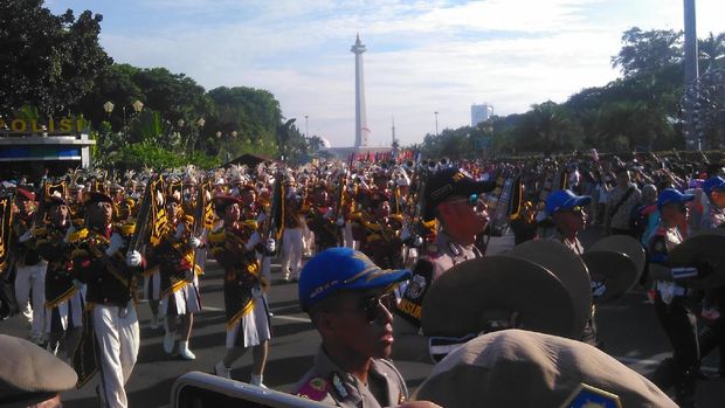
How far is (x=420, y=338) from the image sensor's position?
3.04 meters

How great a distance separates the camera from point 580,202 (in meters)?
4.99

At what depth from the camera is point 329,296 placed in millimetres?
2459

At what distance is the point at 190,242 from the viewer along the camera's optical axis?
29.5 ft

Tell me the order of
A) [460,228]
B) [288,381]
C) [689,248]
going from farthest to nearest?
[288,381] > [689,248] > [460,228]

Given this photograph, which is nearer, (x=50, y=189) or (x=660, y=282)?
(x=660, y=282)

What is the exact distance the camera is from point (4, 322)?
11625 millimetres

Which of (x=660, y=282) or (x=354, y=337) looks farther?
(x=660, y=282)

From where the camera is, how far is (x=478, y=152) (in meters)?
64.1

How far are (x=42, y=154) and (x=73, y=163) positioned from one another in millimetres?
1725

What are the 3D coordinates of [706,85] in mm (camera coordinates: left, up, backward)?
(-13463, 4617, -30484)

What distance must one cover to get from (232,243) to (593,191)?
16.0m

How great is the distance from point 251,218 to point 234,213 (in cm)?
115

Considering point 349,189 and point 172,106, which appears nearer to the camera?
point 349,189

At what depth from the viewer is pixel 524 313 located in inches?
103

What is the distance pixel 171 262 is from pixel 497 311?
7083mm

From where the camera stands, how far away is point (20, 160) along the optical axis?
38188 mm

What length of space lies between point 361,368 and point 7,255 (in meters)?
8.83

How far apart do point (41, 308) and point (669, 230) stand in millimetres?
8013

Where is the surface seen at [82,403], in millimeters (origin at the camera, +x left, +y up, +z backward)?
(2625, -1874, -7309)

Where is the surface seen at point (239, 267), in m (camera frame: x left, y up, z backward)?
(1.23, -0.63, -7.77)

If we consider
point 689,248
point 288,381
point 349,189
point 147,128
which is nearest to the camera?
point 689,248

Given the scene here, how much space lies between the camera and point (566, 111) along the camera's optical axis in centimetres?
5588
